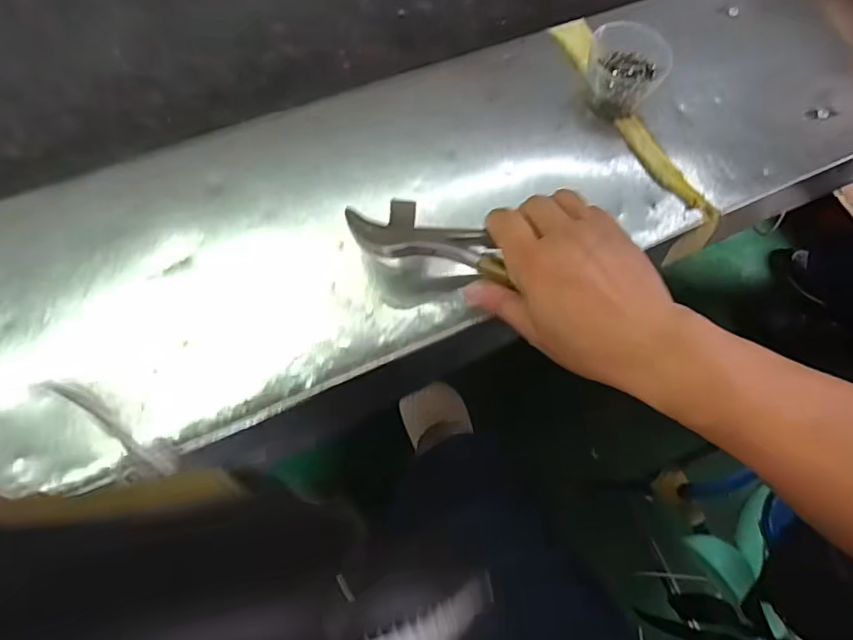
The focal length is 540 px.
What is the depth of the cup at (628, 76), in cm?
43.3
